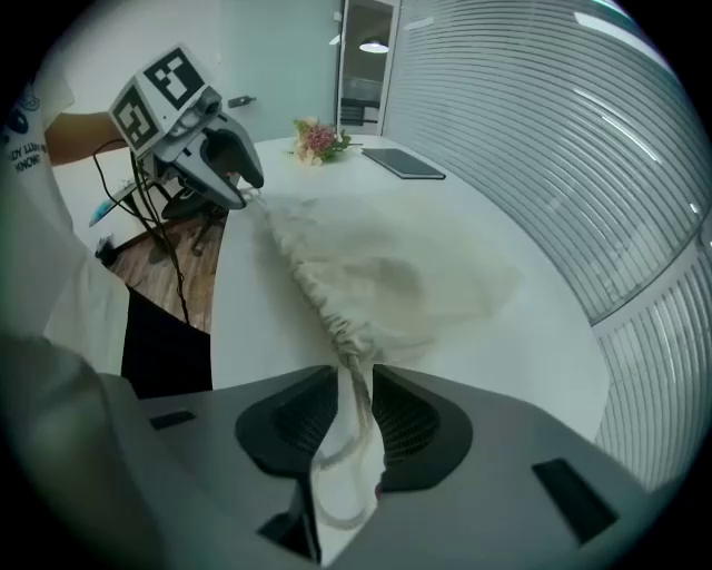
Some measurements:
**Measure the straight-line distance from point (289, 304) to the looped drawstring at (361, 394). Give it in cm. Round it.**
Looks like 10 cm.

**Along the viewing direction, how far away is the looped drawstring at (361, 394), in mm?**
About 123 mm.

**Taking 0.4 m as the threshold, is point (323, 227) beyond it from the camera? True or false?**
False

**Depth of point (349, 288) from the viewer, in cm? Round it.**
The depth is 16 cm.

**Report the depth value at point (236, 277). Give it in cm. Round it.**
The camera is 16 cm from point (236, 277).

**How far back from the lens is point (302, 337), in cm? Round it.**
Its depth is about 14 cm.

